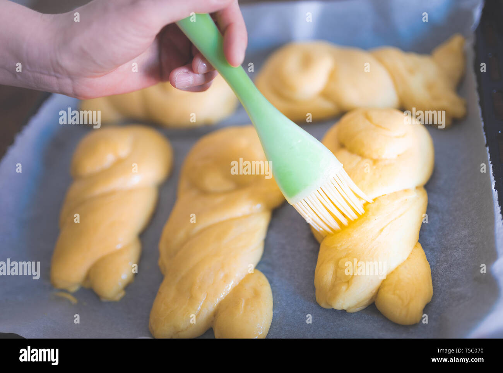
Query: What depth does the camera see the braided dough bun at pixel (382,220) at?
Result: 35.4 centimetres
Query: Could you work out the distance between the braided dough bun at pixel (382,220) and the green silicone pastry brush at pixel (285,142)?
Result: 7.9 centimetres
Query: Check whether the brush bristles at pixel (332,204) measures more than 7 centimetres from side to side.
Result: nope
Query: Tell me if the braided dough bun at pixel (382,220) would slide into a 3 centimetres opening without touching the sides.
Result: nope
